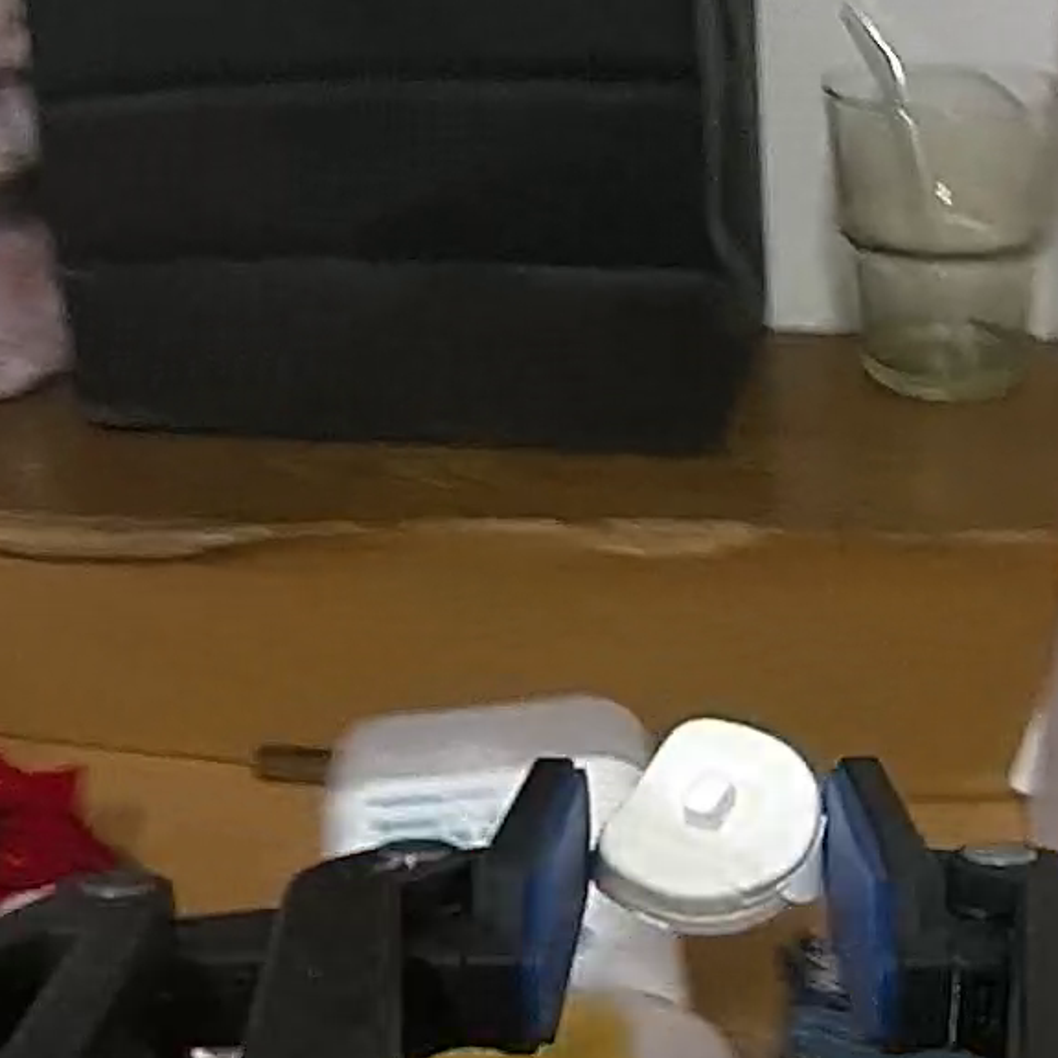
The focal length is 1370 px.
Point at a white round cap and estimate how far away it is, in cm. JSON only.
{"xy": [707, 849], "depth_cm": 14.3}
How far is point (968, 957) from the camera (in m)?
0.09
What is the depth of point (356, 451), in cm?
47.6
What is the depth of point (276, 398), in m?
0.48
